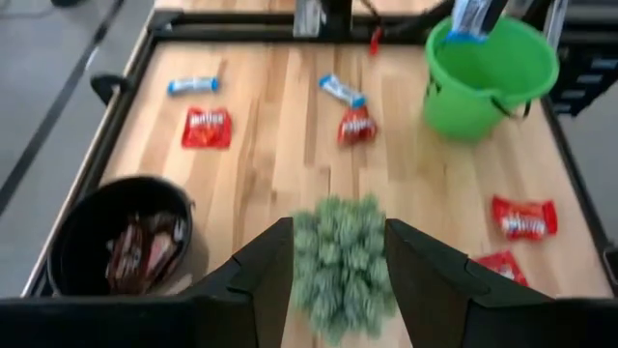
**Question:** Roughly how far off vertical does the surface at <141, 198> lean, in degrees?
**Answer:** 18

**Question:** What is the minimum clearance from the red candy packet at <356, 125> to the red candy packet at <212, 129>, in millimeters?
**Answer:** 178

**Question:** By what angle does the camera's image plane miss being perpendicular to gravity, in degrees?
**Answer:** 28

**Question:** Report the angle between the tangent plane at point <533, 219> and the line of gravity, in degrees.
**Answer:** 83

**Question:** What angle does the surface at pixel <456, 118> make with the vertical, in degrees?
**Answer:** 13

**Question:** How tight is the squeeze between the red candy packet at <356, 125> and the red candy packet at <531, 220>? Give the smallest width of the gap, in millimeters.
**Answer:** 196

